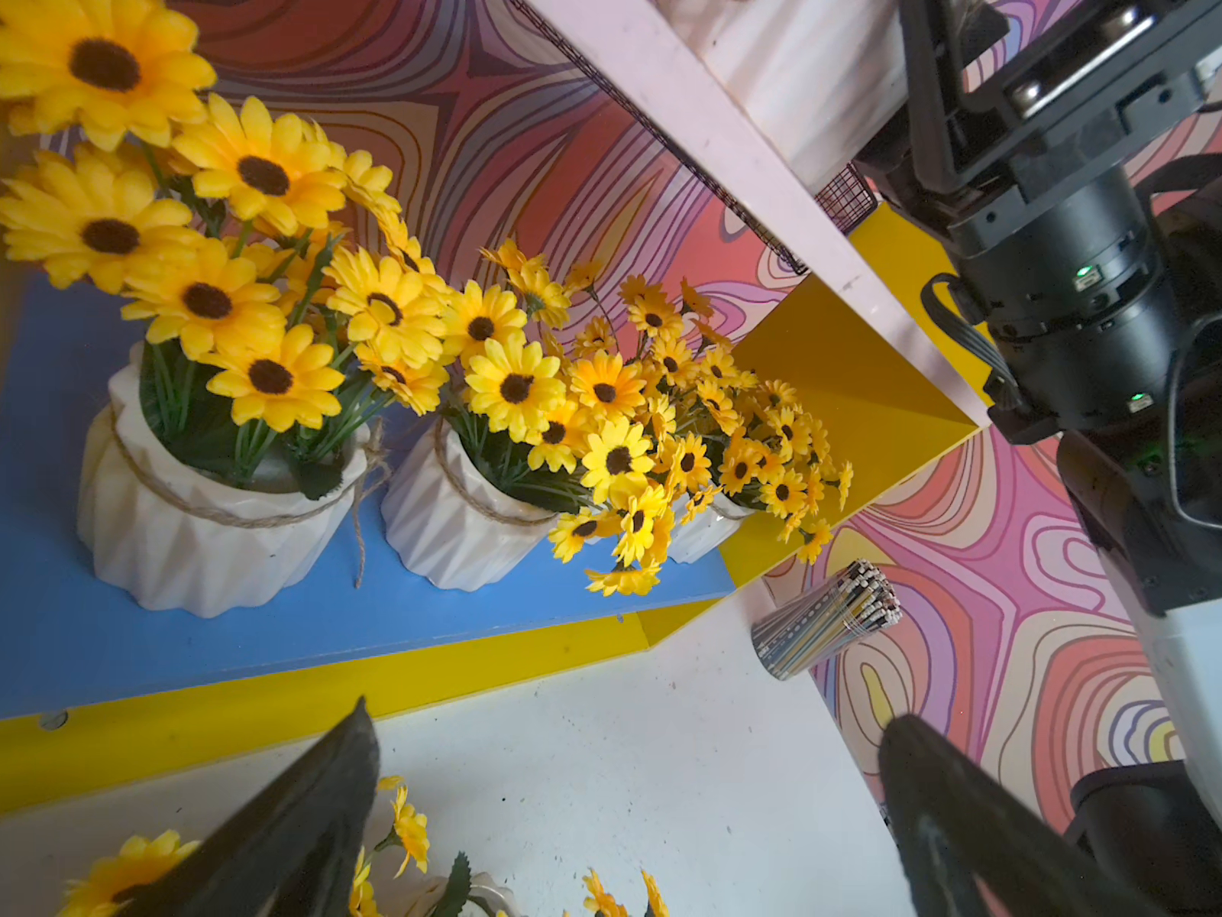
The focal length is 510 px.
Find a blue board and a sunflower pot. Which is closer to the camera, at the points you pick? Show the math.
Blue board: at (54, 641), depth ≈ 18.4 cm
Sunflower pot: at (462, 533), depth ≈ 26.7 cm
Comparison: 18.4 < 26.7
Closer: blue board
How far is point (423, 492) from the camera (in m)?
0.268
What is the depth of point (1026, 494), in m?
0.693
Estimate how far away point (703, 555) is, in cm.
50.5
